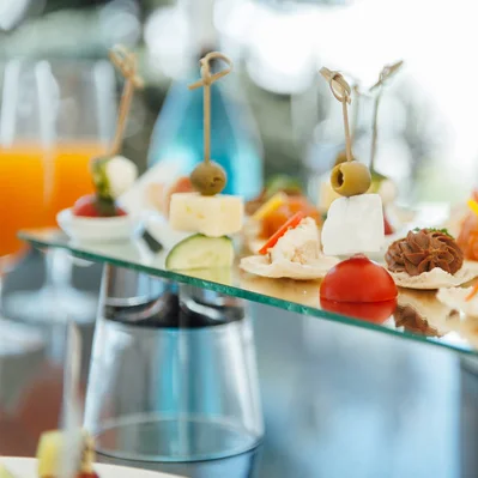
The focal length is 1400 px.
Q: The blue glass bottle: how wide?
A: 95 mm.
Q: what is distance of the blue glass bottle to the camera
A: 1078 mm.
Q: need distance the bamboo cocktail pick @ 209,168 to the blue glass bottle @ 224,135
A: 366 mm.
